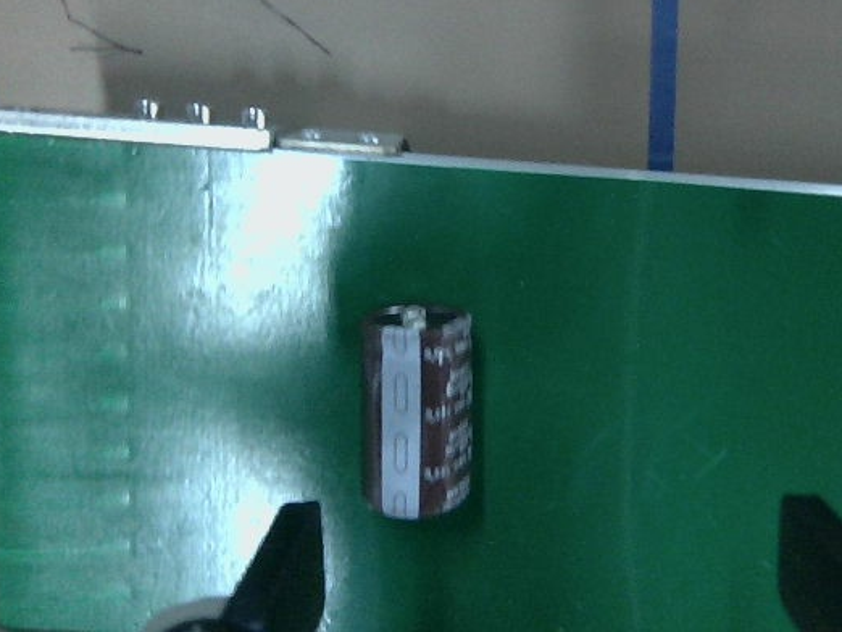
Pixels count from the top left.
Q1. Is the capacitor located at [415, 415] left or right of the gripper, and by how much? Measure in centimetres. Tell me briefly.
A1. 3.2 cm left, approximately.

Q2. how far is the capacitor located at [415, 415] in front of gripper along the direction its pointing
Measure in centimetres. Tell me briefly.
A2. Estimated 4.3 cm.

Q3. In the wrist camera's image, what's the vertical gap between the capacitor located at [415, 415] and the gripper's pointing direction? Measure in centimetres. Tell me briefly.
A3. 0.8 cm up relative to the gripper axis.

